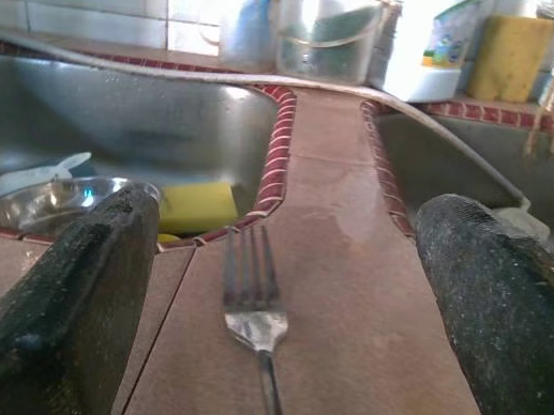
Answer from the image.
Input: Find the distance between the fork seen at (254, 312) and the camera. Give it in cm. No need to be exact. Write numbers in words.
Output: Sixteen centimetres
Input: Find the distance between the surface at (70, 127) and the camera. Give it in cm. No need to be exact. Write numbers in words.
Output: Fifty centimetres
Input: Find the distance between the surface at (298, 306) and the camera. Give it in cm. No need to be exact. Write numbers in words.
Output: Seventeen centimetres
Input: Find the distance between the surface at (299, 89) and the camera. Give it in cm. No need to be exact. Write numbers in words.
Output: Forty-five centimetres
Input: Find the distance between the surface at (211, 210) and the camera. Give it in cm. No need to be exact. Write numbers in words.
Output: Forty-six centimetres
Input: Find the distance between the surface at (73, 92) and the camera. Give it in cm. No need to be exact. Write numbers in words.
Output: Forty-eight centimetres
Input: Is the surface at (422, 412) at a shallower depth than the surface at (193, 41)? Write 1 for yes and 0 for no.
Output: 1
